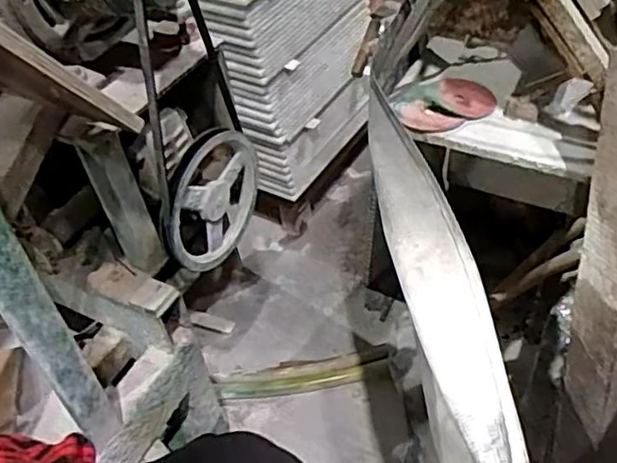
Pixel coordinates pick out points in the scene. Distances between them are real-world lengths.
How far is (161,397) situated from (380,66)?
1.851 ft

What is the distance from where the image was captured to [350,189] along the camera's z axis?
66.82 inches

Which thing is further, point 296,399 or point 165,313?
point 296,399

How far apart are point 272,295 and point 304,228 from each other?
0.672 feet

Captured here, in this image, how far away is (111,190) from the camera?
2.581 ft

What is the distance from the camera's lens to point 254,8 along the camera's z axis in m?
1.172

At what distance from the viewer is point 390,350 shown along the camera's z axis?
1327 mm

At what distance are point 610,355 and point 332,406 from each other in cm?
68.3

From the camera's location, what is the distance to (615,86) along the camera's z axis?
0.599 metres

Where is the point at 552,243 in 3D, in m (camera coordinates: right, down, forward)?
(0.501, 0.025, 1.268)

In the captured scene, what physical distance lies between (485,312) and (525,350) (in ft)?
2.569

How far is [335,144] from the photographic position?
1532 mm

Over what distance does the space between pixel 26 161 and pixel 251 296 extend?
0.851 meters

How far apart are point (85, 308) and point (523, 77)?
0.707 m

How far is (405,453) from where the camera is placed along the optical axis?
47.95 inches

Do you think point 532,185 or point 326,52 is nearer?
point 532,185

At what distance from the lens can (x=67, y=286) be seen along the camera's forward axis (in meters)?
0.921

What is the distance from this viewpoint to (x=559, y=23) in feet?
2.129

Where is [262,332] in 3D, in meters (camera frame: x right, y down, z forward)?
(-0.102, 0.226, 1.413)

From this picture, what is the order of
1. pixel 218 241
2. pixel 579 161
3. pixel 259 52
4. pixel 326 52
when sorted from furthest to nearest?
pixel 326 52, pixel 259 52, pixel 218 241, pixel 579 161

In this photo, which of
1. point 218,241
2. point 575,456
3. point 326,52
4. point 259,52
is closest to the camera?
point 575,456

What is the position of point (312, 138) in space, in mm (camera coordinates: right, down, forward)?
(10, -209, 1420)

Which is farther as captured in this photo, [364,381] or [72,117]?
[364,381]
